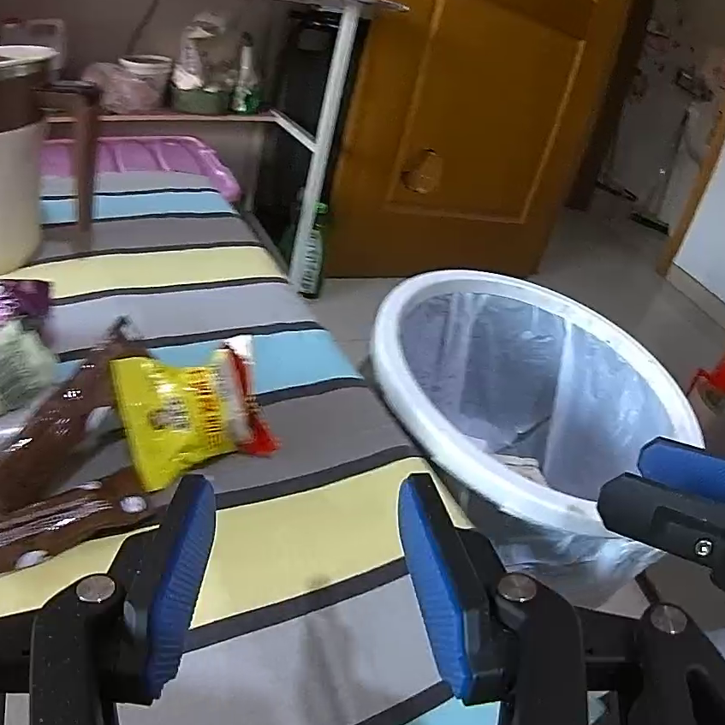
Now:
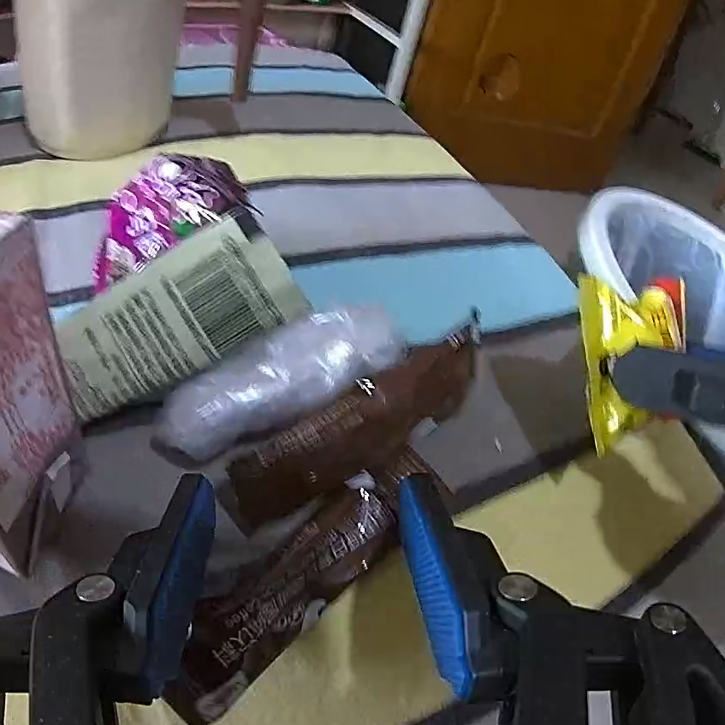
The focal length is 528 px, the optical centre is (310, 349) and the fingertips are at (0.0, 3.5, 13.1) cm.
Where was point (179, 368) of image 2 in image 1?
out of view
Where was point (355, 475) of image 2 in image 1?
[73, 485]
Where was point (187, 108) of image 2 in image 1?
[55, 233]
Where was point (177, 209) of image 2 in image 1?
out of view
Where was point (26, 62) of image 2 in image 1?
out of view
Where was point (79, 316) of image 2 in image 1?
out of view
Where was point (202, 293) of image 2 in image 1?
out of view
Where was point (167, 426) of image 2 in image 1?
out of view
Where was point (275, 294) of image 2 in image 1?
[36, 370]
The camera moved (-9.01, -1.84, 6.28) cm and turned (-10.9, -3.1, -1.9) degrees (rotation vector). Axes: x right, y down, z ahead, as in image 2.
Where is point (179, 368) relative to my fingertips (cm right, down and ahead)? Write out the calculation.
Match in image 1: out of view, so can't triangulate
Depth ≈ 12.8 cm
Right of the camera = (x - centre x) × depth / focal length = (179 - 310) × 12.8 / 528 = -3.2 cm
Down from the camera = (y - centre y) × depth / focal length = (368 - 349) × 12.8 / 528 = 0.5 cm
From the fingertips = (right, down, depth) - fingertips = (-3.2, 0.5, 12.8) - (0.0, 3.5, 13.1) = (-3.2, -3.0, -0.3) cm
Is that point where the fingertips would close? no
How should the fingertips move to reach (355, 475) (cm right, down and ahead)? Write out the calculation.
Match in image 1: (73, 485)
Lens distortion: too large to triangulate
Depth ≈ 12.8 cm
Right of the camera = (x - centre x) × depth / focal length = (355 - 310) × 12.8 / 528 = 1.1 cm
Down from the camera = (y - centre y) × depth / focal length = (475 - 349) × 12.8 / 528 = 3.1 cm
From the fingertips = (right, down, depth) - fingertips = (1.1, 3.1, 12.8) - (0.0, 3.5, 13.1) = (1.1, -0.4, -0.3) cm
Is that point where the fingertips would close? yes
